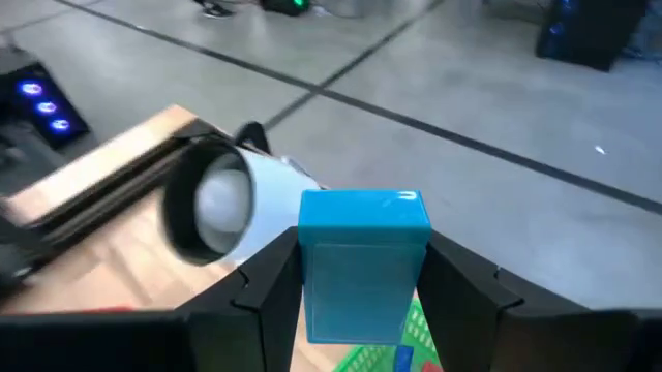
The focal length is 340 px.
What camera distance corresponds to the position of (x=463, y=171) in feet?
5.485

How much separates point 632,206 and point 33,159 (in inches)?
110.04

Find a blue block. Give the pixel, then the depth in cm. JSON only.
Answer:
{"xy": [361, 262], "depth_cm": 9.3}

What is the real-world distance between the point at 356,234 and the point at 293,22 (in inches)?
135.83

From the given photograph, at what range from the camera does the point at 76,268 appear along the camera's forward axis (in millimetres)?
442

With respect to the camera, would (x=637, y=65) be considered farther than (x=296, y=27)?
No

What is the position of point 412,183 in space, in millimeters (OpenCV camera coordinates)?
(404, -2, 1644)

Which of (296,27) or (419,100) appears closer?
(419,100)

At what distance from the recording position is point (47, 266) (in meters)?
0.449

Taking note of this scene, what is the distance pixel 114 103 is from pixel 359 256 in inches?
112.43

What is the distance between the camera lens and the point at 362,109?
2.102 metres

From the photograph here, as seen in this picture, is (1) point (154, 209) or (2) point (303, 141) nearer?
(1) point (154, 209)

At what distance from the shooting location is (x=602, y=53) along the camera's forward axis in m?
2.161

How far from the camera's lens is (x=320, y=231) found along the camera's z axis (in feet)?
0.285

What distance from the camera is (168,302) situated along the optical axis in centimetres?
39.8

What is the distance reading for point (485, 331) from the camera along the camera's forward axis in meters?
0.064

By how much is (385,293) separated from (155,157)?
1.852ft

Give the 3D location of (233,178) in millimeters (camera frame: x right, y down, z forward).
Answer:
(-87, -5, 303)
